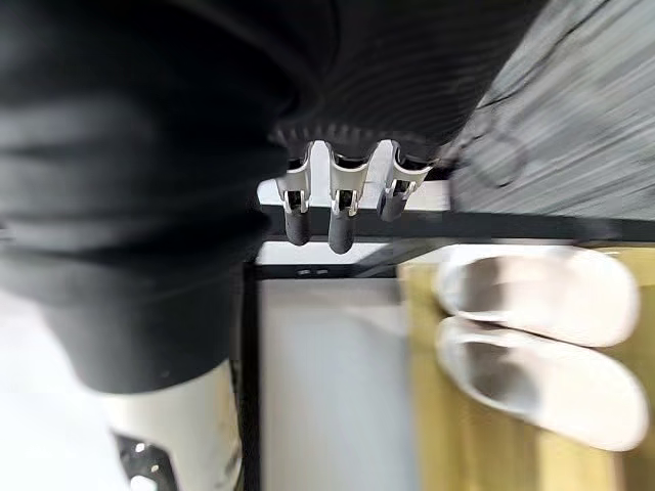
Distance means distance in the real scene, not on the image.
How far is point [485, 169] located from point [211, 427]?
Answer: 1149 mm.
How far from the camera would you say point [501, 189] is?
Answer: 948 mm.
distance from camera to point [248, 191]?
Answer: 62 mm.
